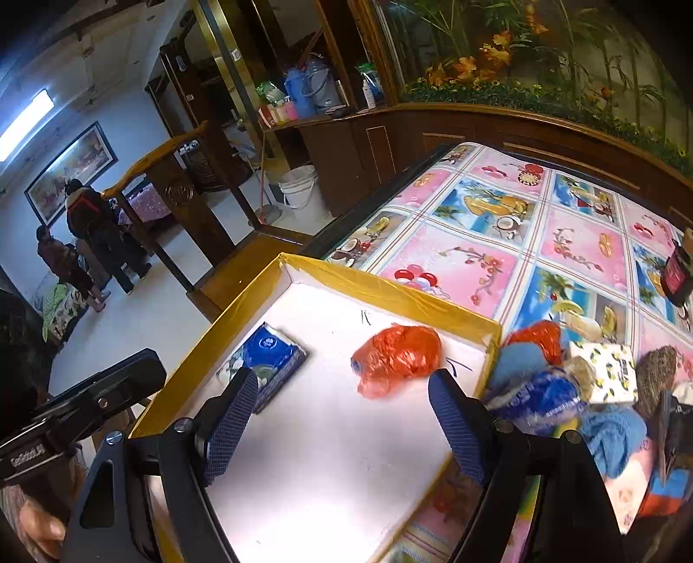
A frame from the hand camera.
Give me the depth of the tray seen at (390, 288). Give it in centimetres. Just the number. 21.9
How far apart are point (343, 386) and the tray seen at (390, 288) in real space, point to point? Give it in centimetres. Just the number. 9.0
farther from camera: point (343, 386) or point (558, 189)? point (558, 189)
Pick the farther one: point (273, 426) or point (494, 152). point (494, 152)
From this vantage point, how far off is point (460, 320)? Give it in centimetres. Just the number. 18.9
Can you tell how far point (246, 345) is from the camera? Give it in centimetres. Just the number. 23.3
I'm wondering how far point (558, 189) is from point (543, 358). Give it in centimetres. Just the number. 34.9
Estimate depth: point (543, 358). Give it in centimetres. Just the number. 14.9
